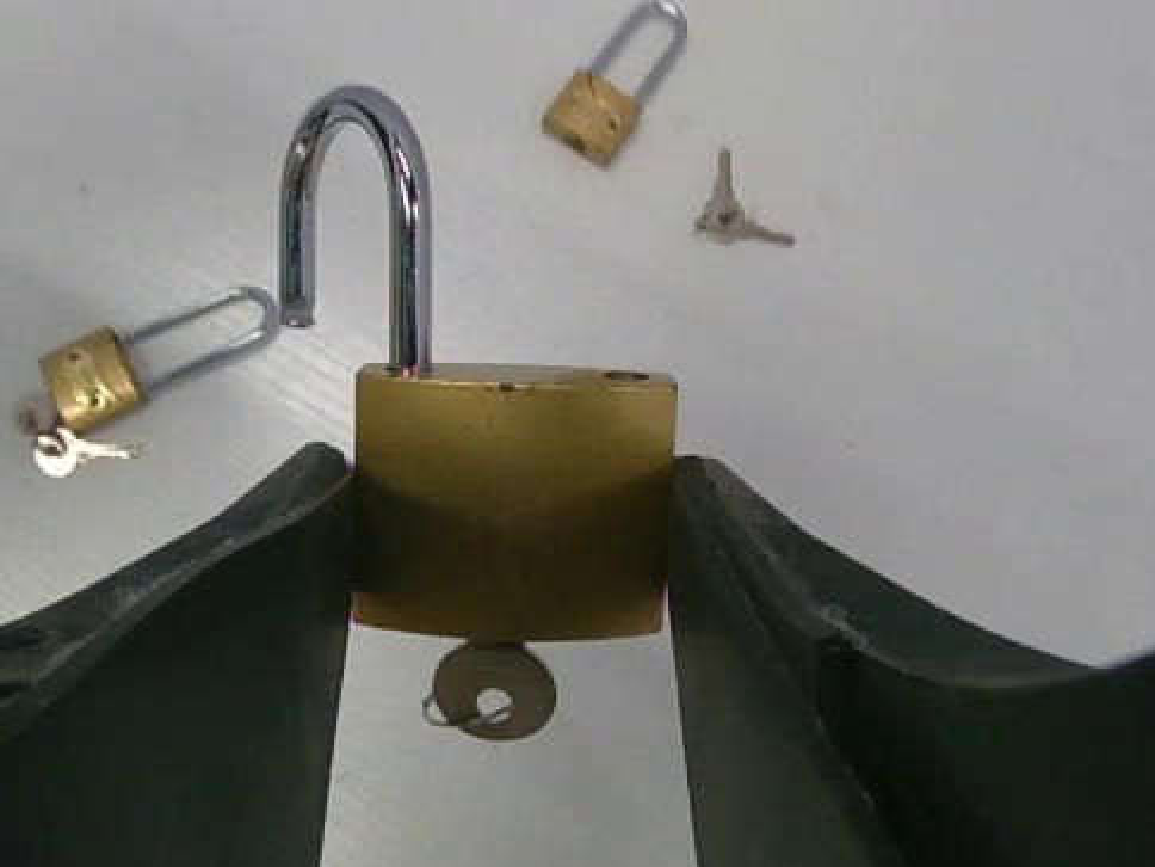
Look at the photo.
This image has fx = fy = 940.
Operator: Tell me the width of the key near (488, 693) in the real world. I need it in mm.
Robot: Approx. 20 mm.
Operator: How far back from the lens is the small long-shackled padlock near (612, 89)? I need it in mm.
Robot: Approx. 358 mm.
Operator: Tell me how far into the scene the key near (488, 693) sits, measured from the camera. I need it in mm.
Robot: Approx. 151 mm.
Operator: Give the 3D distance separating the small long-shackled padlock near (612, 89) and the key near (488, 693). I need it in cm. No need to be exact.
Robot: Approx. 26 cm.
